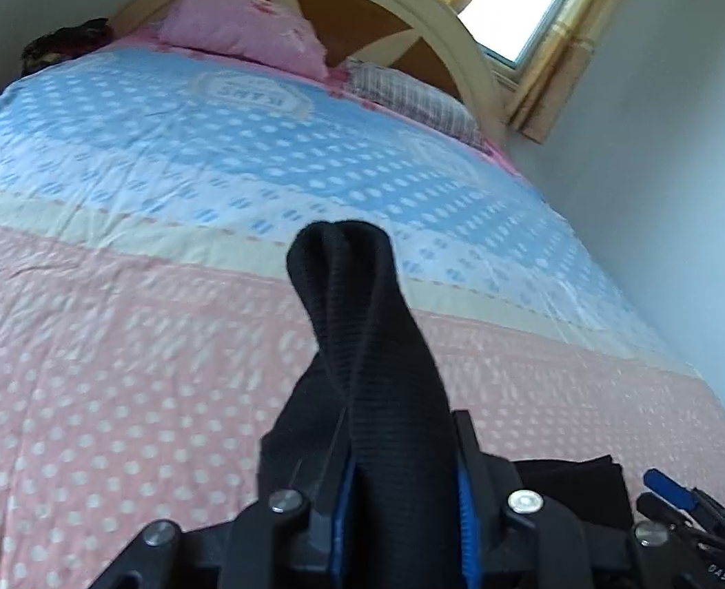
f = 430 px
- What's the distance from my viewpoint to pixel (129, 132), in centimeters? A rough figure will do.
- The depth is 58 centimeters.
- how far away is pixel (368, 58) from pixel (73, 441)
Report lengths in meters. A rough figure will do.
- About 1.79 meters apart.
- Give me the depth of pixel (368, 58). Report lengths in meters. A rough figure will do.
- Its depth is about 1.62 meters.
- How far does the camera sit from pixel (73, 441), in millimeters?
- It's 232 millimeters away.
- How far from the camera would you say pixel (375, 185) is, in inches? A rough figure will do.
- Looks like 31 inches.
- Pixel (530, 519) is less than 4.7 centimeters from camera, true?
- No
